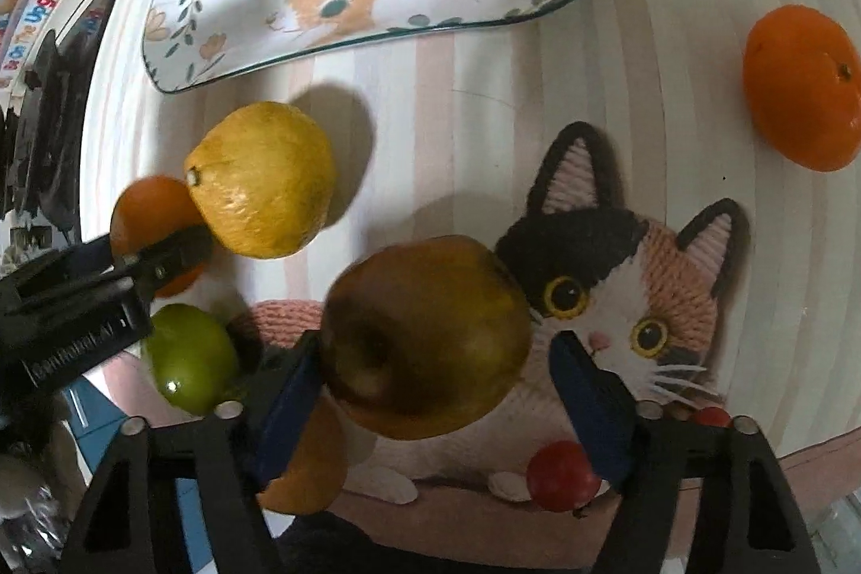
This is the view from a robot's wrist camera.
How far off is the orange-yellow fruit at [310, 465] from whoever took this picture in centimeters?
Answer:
~11.7 centimeters
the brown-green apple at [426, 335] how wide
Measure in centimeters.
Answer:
~6.1 centimeters
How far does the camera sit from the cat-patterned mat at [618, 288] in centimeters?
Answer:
~12.3 centimeters
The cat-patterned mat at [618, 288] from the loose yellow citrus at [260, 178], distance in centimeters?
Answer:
~12.9 centimeters
